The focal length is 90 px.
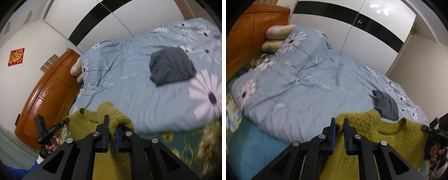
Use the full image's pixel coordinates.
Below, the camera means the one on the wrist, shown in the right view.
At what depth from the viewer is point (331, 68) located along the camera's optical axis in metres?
0.670

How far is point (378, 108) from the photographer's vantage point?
0.457 metres

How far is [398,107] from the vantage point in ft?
1.970

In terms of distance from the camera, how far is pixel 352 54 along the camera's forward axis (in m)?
1.316

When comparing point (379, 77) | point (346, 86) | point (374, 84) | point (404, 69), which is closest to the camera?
point (346, 86)

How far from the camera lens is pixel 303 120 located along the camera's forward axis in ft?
0.911

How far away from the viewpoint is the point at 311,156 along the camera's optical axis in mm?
50

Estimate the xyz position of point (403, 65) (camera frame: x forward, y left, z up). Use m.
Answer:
(2.077, -2.175, 1.047)

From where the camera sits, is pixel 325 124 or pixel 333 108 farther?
pixel 333 108

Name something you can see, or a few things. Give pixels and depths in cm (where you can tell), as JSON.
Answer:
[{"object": "yellow-green knitted sweater", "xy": [389, 138]}, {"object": "ribbed collar", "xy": [394, 132]}, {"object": "white wardrobe", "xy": [362, 34], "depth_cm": 107.0}, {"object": "pale blue quilt", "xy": [303, 88], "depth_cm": 39.0}]

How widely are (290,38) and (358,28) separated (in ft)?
3.553

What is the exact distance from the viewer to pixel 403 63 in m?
2.083

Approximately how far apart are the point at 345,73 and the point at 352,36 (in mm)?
914

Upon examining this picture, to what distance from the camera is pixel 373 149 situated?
6.1 centimetres

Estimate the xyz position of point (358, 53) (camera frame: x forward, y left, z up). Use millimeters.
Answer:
(1308, -339, 757)

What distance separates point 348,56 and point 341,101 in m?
1.181

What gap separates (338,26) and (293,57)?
1049mm
